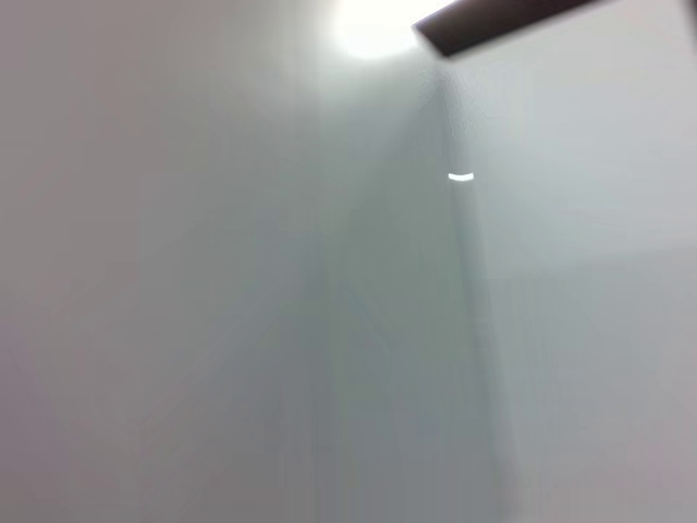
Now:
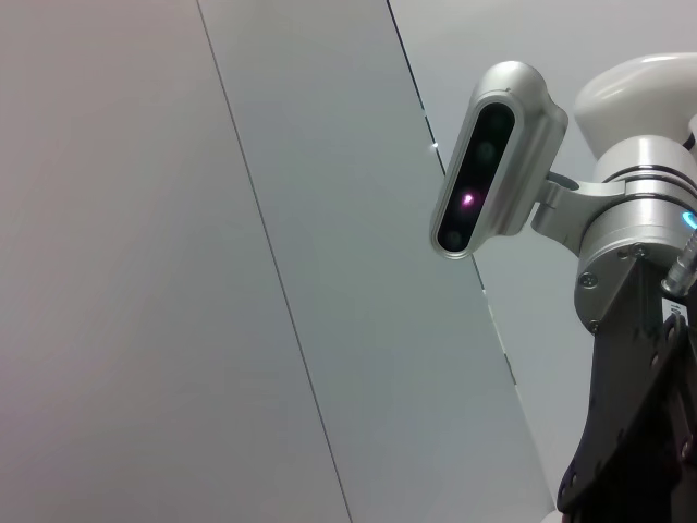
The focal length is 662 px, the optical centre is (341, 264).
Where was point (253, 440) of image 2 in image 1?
out of view
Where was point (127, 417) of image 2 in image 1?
out of view
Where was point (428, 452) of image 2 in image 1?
out of view
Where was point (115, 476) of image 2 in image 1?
out of view
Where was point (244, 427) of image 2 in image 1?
out of view
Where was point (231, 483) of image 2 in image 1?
out of view
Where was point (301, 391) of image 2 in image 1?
out of view
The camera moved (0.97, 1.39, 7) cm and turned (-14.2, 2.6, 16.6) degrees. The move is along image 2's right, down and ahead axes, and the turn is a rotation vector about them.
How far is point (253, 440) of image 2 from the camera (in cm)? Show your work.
In image 1: out of view, so can't triangulate
Estimated depth ≈ 55.2 cm
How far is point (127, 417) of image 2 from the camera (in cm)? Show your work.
In image 1: out of view, so can't triangulate
Estimated depth ≈ 47.7 cm
